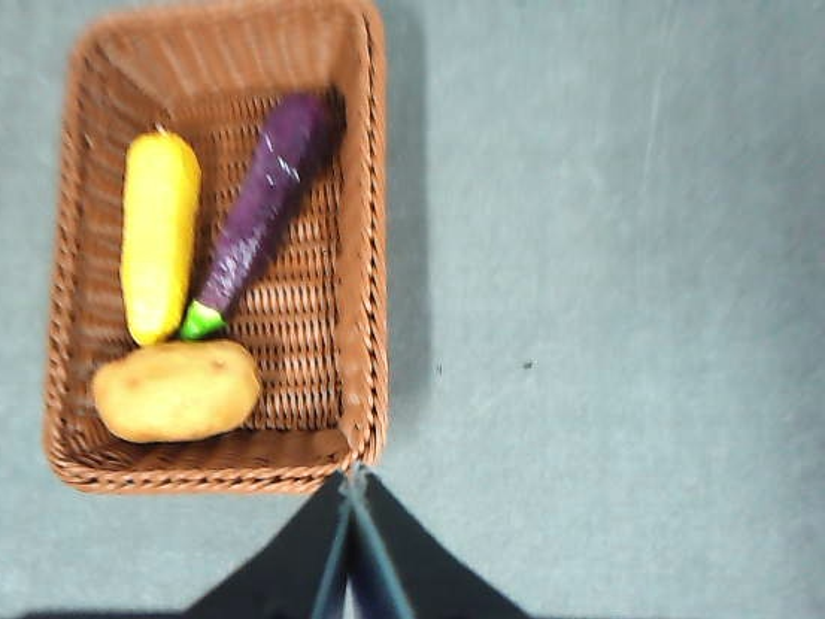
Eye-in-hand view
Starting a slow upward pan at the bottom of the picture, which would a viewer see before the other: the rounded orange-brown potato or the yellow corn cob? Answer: the rounded orange-brown potato
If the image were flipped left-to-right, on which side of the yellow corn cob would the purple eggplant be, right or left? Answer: left
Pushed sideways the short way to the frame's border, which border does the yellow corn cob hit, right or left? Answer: left
